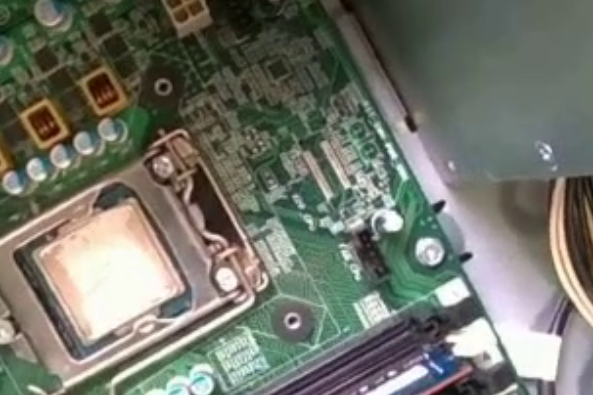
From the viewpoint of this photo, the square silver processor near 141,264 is 21.3 cm away.
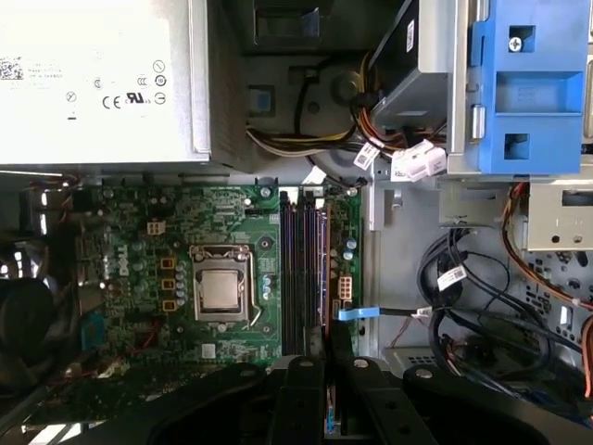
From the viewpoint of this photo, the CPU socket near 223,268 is 30.9 cm away.
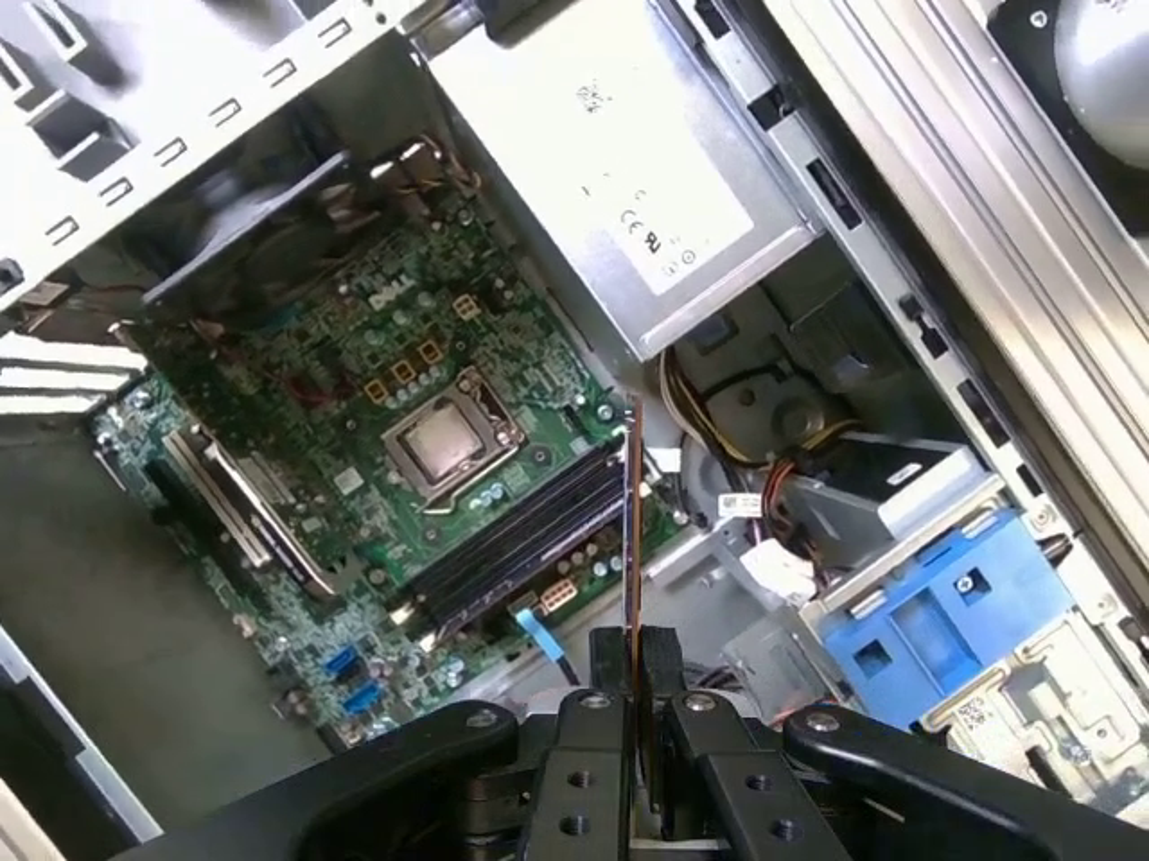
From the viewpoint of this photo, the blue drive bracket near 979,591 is 25.1 cm away.
